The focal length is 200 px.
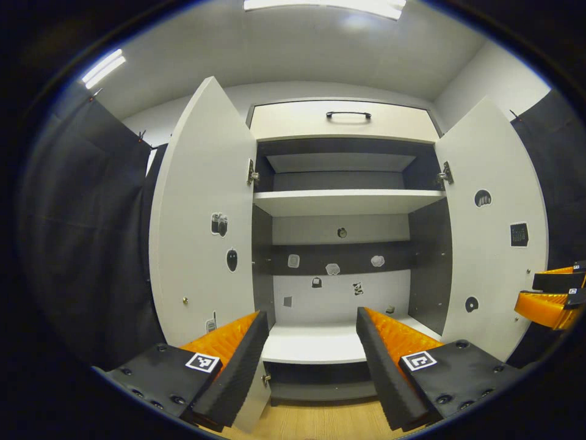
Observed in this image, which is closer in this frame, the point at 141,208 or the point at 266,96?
the point at 141,208

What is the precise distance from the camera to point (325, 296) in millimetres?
641

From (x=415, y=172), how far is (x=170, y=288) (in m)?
0.668

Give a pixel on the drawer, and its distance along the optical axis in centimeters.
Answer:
[343, 121], 30.4 centimeters

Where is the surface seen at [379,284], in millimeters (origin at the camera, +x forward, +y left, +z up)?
(612, -307, -262)

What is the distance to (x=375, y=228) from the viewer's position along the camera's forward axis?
62.1 cm

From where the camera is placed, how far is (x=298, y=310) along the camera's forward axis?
2.135 ft

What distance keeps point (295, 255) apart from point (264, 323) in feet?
1.704

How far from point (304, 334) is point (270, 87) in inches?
75.46

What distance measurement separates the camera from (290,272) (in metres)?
0.649

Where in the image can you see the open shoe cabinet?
[340,201]

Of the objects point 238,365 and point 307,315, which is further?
point 307,315

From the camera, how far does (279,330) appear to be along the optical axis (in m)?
0.533

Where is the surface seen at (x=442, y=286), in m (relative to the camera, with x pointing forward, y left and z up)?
(0.357, -0.370, -0.190)

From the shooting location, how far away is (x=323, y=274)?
0.639 m

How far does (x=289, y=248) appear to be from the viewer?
64.6 centimetres

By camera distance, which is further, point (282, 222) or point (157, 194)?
point (282, 222)

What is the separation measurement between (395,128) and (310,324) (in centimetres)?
70.0

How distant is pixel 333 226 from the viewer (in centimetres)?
63.5
